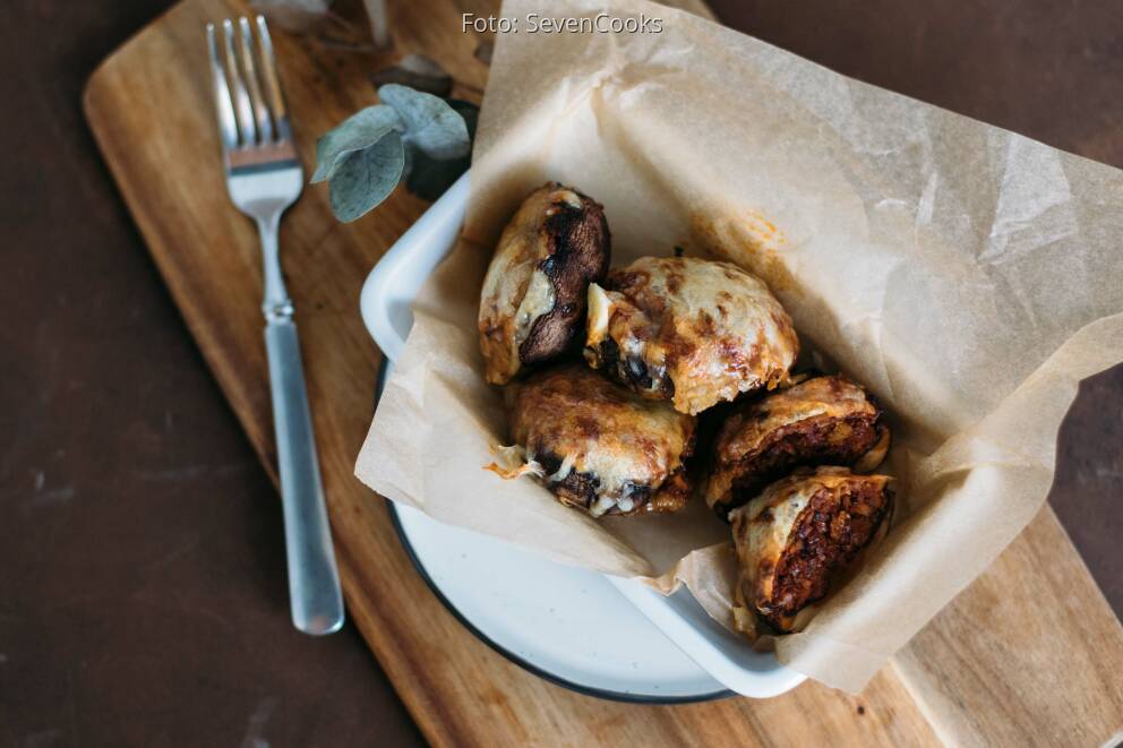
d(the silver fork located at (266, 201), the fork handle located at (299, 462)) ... 3 in
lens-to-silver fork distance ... 20 in
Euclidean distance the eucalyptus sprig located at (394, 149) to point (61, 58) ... 7 in
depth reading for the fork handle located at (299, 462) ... 19 in
